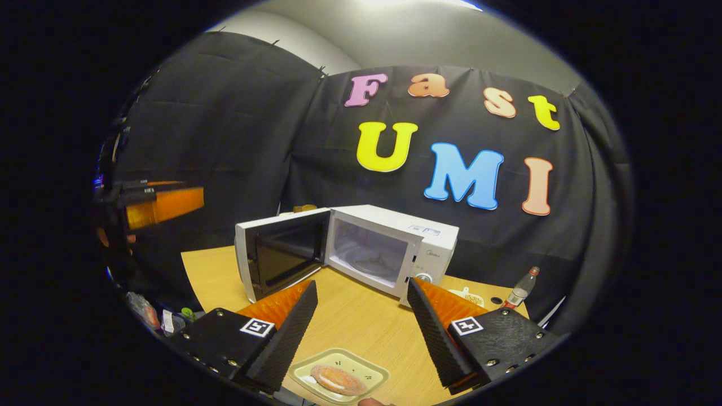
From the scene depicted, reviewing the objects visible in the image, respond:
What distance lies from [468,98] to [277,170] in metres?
1.286

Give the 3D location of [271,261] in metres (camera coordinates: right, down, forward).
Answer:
(-0.206, 0.141, 0.361)

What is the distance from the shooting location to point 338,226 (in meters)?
0.606

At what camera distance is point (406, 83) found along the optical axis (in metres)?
0.818

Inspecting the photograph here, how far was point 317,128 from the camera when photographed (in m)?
1.097

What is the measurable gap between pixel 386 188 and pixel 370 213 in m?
0.315

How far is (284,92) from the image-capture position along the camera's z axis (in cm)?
107.7

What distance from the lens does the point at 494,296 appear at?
0.460 metres

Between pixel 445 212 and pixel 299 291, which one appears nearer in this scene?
pixel 299 291

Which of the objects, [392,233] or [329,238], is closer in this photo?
[392,233]

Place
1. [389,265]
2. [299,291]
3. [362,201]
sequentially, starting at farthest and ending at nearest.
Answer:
[362,201] → [389,265] → [299,291]

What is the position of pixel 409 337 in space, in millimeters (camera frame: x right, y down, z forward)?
(114, 348, 309)

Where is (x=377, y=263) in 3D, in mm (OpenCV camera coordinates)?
(52, 210, 565)

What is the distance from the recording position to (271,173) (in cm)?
112.6

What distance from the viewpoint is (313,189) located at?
3.515 feet

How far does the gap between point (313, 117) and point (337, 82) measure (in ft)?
1.294

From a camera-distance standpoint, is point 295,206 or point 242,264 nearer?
point 242,264

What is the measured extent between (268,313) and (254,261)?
0.931ft

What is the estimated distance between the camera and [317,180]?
1.070 metres

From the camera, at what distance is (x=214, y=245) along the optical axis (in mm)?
980

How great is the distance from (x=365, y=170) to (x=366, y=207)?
31.2cm

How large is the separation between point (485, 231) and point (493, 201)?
0.504 ft

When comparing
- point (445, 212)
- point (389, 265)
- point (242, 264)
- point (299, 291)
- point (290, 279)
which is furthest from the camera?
point (445, 212)
